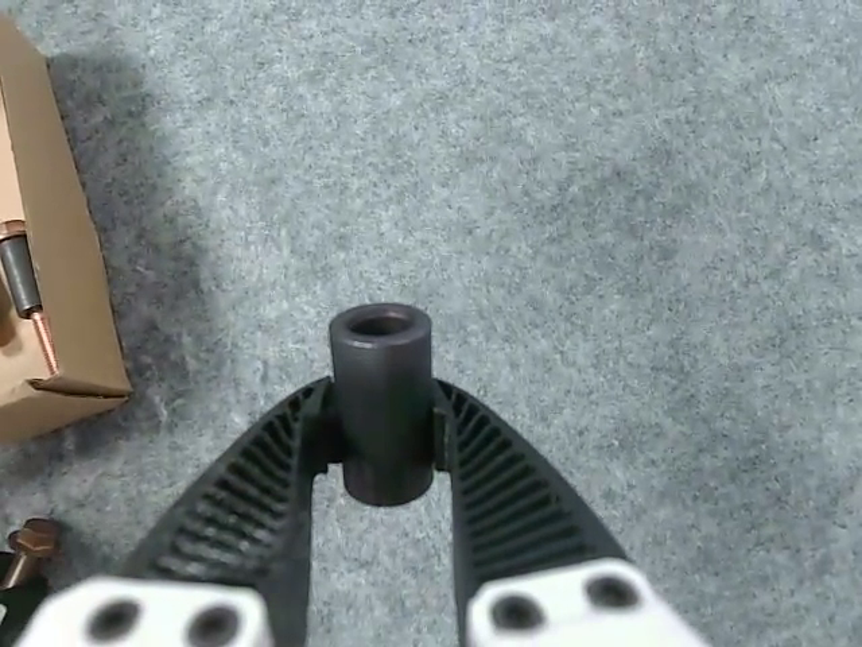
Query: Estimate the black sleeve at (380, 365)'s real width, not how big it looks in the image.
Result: 19 mm
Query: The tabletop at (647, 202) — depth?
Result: 274 mm
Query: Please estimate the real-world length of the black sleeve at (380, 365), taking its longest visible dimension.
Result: 43 mm
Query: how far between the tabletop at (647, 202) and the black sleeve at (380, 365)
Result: 200 mm
